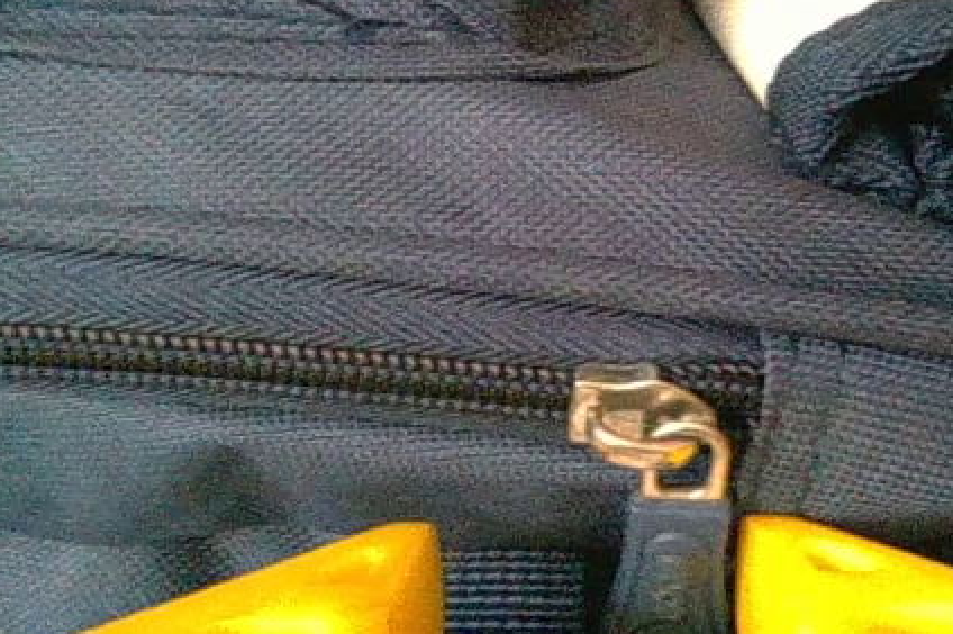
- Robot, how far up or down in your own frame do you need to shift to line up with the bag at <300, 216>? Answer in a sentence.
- Looking through the wrist camera, the vertical separation between the gripper's forward line and the bag at <300, 216> is 3.6 cm up.
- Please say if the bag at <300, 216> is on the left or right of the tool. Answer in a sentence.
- Measured against the claw, the bag at <300, 216> lies left.
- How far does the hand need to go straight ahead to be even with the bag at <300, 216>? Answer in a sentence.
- In the gripper's forward direction, the gap from the tips to the bag at <300, 216> measures 1.0 cm.
